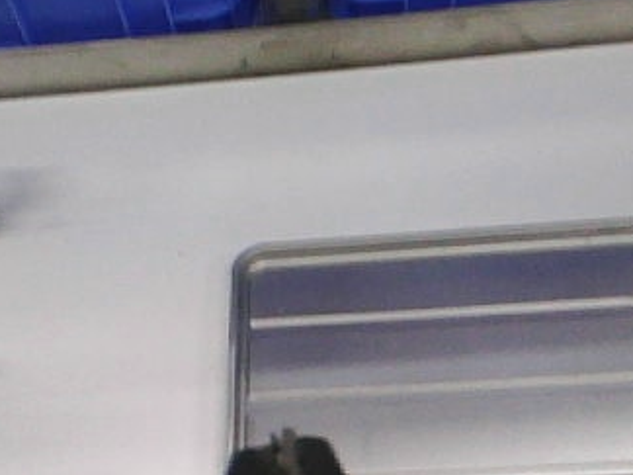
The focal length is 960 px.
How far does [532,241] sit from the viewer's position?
1.643 feet

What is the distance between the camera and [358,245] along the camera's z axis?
19.83 inches

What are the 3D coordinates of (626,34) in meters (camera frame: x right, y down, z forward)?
(0.190, -0.125, 0.610)

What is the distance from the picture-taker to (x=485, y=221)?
51.8 cm

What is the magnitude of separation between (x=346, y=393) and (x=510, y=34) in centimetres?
27.5

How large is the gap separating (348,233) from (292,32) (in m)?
0.15

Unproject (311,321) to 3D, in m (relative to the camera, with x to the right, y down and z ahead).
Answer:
(-0.002, 0.042, 0.477)

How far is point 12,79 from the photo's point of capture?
2.016 ft

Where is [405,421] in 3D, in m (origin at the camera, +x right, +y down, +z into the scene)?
(0.040, 0.083, 0.435)

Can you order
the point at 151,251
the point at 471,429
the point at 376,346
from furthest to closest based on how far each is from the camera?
the point at 151,251 > the point at 376,346 > the point at 471,429

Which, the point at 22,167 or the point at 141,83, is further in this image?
the point at 141,83

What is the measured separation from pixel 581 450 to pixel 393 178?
18.9 cm

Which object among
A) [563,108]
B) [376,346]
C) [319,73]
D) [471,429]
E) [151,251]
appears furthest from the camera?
[319,73]

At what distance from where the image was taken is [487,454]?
1.386 ft

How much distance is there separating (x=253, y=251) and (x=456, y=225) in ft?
0.36

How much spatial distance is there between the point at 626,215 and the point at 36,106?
1.191 feet

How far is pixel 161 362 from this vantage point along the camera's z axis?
0.47 meters

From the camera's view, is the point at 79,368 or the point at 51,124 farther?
the point at 51,124

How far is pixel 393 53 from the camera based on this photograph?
0.61 metres

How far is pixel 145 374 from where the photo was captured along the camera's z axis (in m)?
0.47

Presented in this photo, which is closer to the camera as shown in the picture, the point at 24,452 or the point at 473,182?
the point at 24,452

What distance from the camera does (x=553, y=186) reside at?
1.743 ft

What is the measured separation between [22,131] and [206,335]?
8.23 inches
